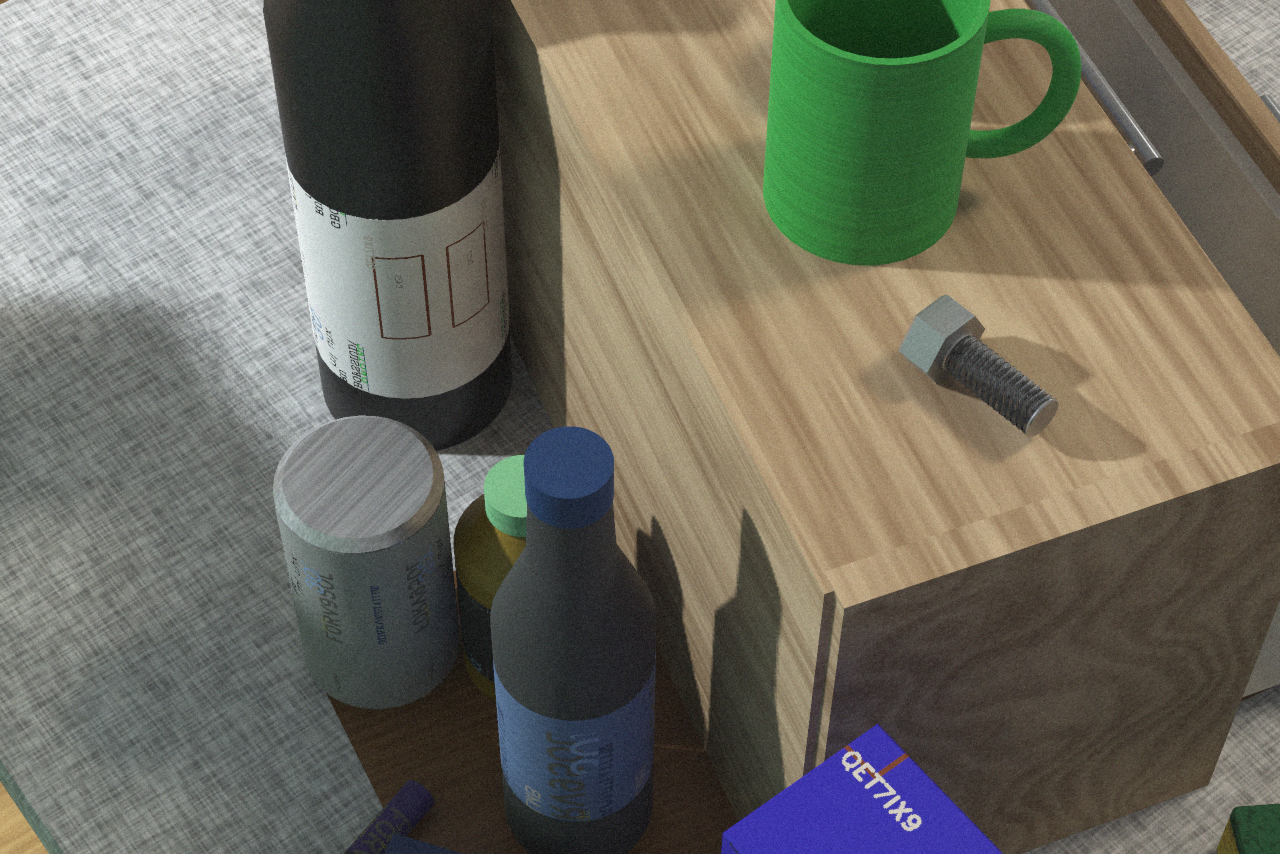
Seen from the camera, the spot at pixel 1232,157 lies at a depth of 1086 millimeters.
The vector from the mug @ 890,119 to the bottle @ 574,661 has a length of 218 millimeters.
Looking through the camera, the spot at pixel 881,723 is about 839 millimeters away.
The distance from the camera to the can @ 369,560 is 922 millimeters.
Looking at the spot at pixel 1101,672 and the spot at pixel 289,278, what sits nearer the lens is the spot at pixel 1101,672.
